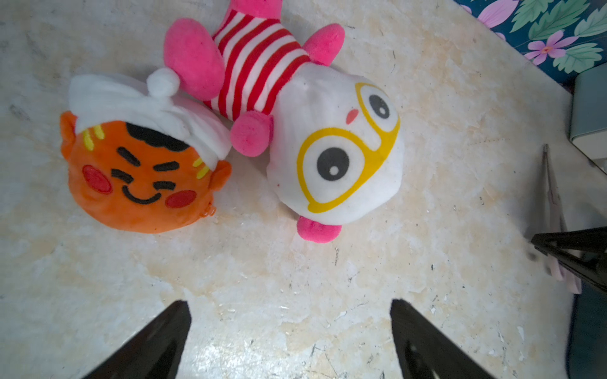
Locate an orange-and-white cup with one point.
This image doesn't seem to have an orange-and-white cup in it.
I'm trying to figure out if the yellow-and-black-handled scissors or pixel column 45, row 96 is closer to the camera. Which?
The camera can't see the yellow-and-black-handled scissors from here.
Can you see a white cap? Reply YES or NO.
YES
